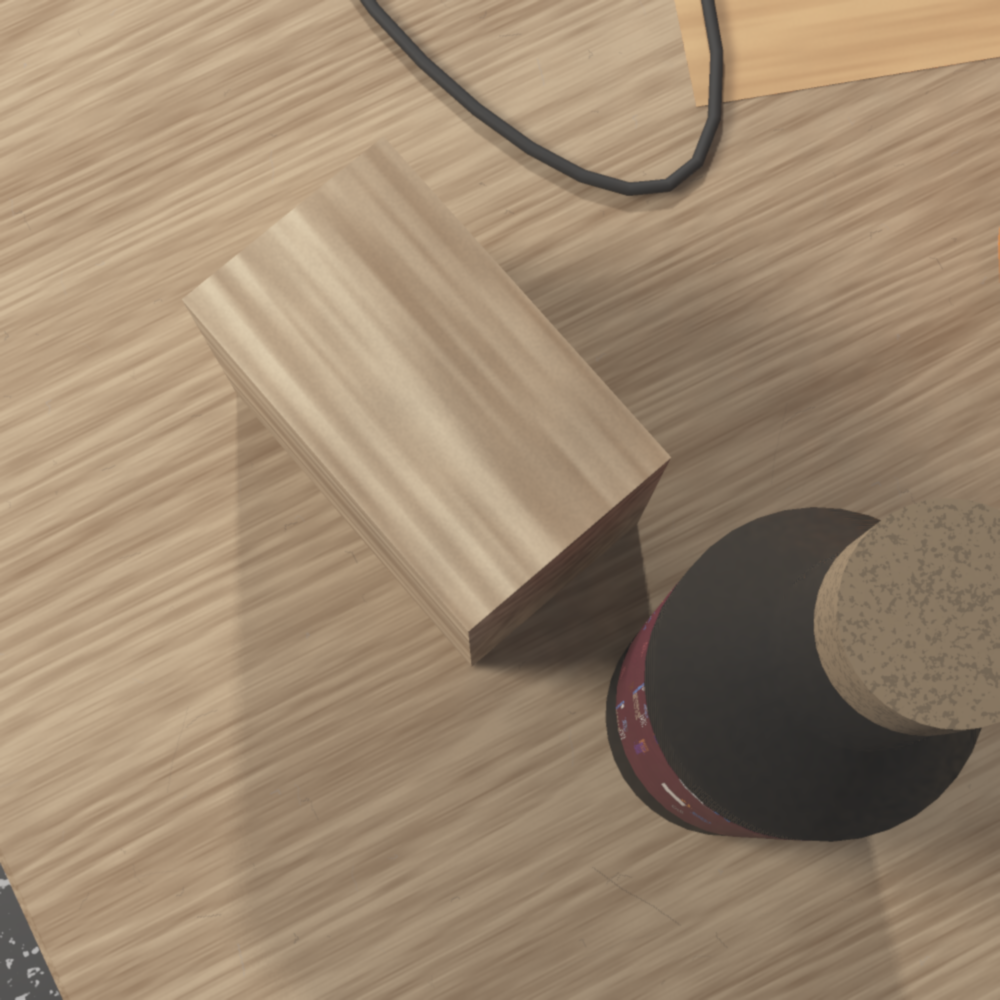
Q1. Estimate the camera's range to the point at 274,403.
A1. Estimated at 38.6 centimeters.

Q2. Could you estimate how far the bottle located at 815,673 is from the camera?
A2. 25.8 centimeters, roughly.

Q3. how far away is the point at 767,817 from the camera in this shot
A3. 31.6 centimeters or so.

Q4. How do the point at 489,676 and the point at 299,417 compare, which is closer to the camera?
A4. The point at 299,417 is in front.

